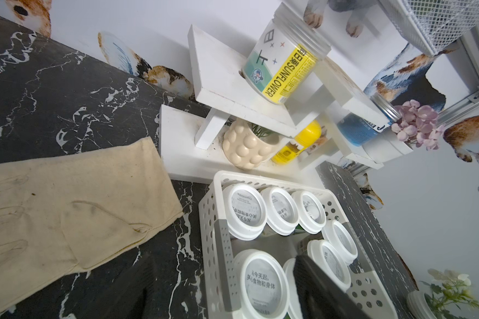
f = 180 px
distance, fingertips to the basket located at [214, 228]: 143 millimetres.
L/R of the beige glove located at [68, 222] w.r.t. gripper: Left.
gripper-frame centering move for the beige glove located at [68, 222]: Left: 163 millimetres; down: 49 millimetres.
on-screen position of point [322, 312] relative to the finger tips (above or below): Below.
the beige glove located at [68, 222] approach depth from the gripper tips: 80 millimetres.
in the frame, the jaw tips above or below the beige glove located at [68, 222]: Below.
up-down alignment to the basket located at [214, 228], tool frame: Down: 89 millimetres.
